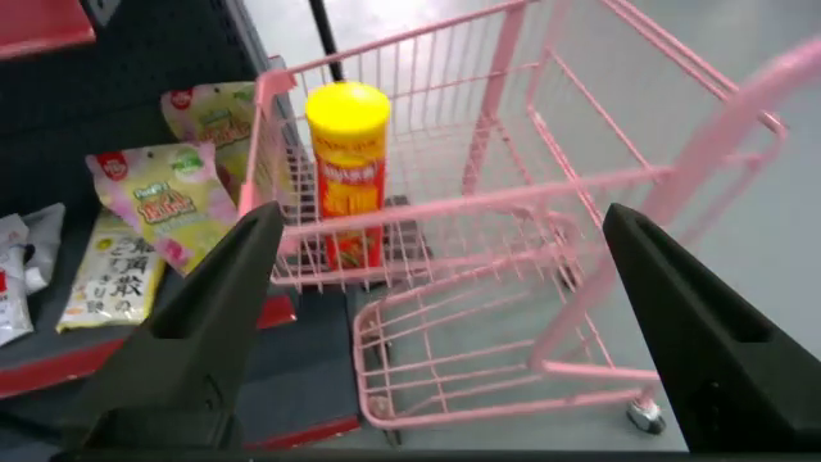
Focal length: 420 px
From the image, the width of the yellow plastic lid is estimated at 6.7cm.
